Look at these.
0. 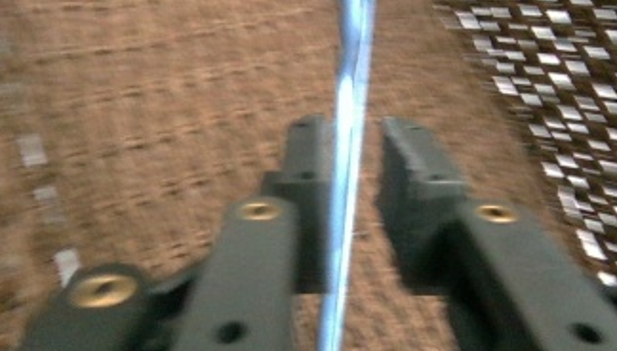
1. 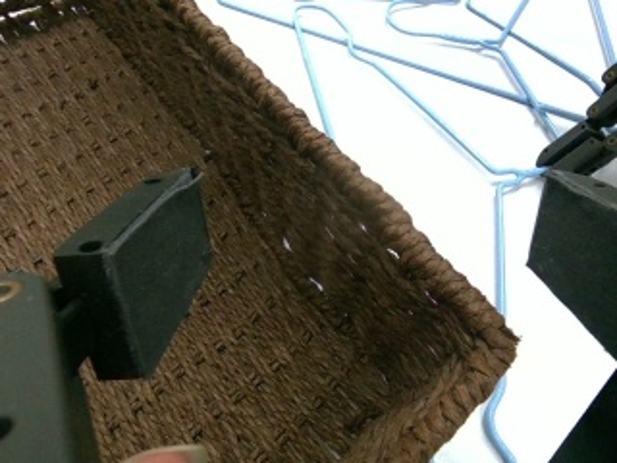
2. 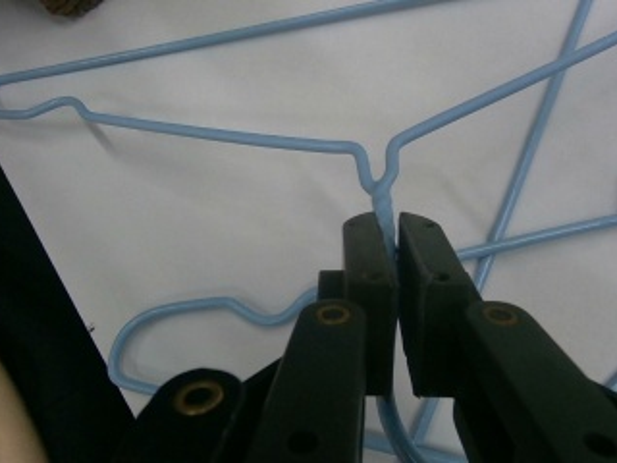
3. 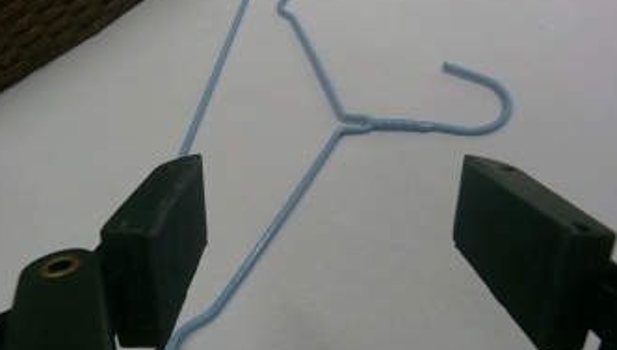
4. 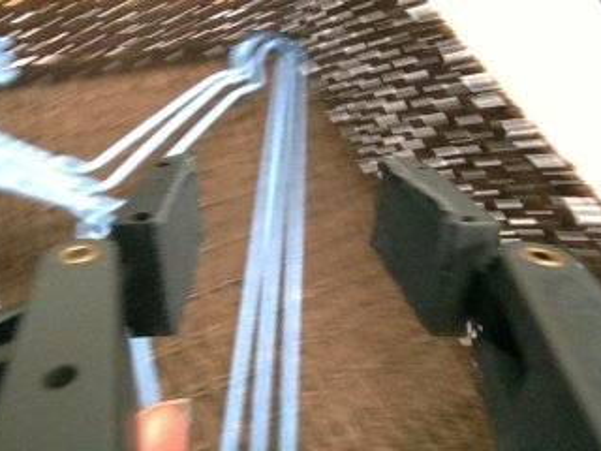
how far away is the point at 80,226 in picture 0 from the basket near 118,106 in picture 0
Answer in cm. 5.7 centimetres.
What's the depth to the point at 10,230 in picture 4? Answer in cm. 20.3 centimetres.
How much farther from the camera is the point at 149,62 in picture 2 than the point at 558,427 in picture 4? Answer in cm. 16.1 centimetres.
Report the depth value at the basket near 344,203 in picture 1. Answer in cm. 13.5 centimetres.
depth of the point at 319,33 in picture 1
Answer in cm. 34.1 centimetres.
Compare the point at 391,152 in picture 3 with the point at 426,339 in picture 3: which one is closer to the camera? The point at 426,339 in picture 3.
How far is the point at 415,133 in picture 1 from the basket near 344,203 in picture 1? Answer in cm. 18.2 centimetres.
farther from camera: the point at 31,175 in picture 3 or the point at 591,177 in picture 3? The point at 31,175 in picture 3.
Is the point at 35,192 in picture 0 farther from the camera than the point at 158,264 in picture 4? Yes.
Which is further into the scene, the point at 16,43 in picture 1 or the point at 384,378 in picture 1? The point at 16,43 in picture 1.
